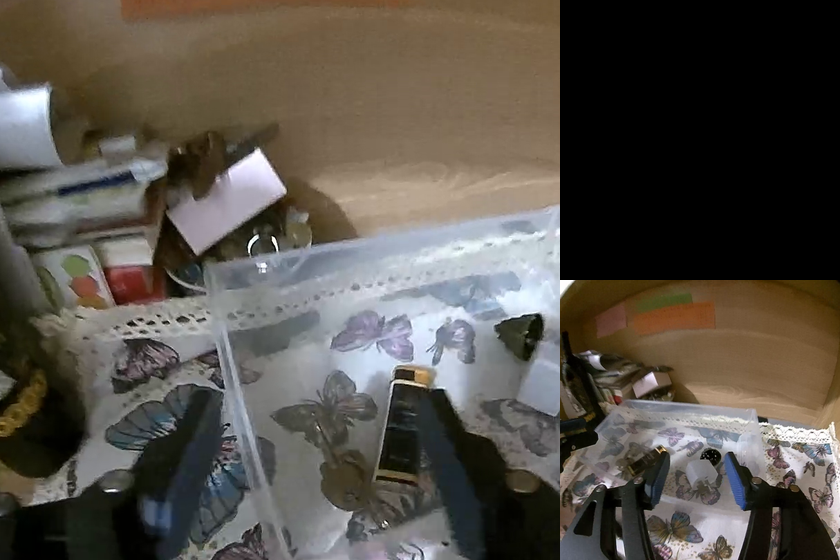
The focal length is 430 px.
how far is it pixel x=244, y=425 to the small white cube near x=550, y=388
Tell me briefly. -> Close to 17.6 centimeters.
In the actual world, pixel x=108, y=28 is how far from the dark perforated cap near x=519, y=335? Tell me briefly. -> The distance is about 34.5 centimeters.
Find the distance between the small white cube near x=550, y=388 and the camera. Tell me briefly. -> I'd say 20.5 centimeters.
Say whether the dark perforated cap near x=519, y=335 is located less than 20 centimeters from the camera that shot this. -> Nope.
